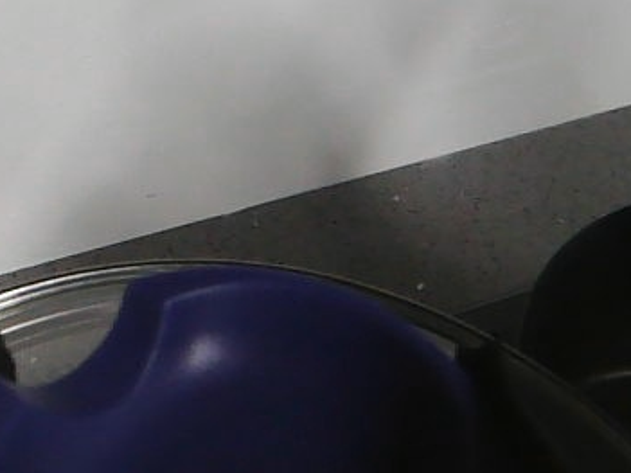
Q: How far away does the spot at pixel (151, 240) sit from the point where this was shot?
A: About 0.449 m.
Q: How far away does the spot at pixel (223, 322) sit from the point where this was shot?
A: About 0.107 m.
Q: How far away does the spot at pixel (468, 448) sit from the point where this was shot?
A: About 0.098 m.
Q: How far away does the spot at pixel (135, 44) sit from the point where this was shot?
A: About 0.364 m.
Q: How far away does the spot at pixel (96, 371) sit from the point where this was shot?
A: About 0.104 m.
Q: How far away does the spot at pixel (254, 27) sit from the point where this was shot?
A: About 0.387 m.
